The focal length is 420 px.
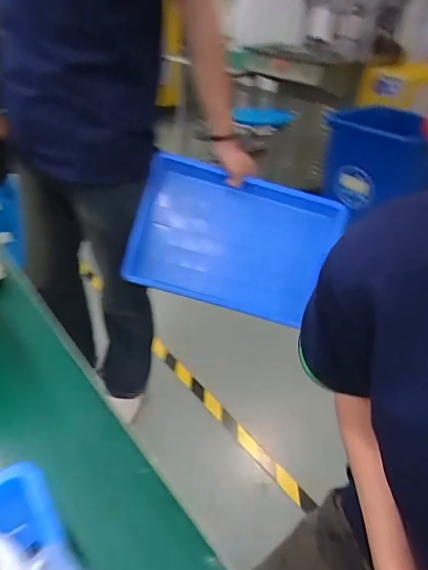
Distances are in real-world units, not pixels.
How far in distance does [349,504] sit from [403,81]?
2.104m

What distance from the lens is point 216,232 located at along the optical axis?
978 millimetres

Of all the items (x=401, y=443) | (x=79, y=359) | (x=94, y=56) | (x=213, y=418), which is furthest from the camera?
(x=213, y=418)

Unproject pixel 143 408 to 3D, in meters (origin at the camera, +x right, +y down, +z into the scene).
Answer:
(-0.229, 0.398, 1.363)

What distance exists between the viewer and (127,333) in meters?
1.167

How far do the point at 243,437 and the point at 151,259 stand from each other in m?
0.664

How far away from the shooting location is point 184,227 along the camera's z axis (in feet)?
3.153

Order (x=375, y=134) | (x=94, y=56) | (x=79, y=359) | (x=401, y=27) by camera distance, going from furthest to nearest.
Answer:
(x=401, y=27), (x=375, y=134), (x=94, y=56), (x=79, y=359)

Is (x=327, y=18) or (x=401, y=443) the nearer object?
(x=401, y=443)

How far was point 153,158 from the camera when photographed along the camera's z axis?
895 millimetres

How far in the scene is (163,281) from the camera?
96.2 cm

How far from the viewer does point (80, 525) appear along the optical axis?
338 mm

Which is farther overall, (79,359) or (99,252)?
(99,252)

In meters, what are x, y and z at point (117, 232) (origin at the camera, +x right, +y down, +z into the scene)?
(-0.206, -0.113, 0.906)

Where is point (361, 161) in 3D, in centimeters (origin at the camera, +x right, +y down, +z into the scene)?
(60.3, -50.7, 172.7)

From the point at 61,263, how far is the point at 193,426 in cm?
61.5

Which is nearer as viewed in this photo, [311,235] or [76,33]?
[76,33]

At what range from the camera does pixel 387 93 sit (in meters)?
2.076

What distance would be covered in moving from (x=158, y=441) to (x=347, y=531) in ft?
2.634

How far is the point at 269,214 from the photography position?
3.176 ft

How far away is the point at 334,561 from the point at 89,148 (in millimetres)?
751

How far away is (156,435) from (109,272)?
537mm

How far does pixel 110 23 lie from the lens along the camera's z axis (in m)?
0.759
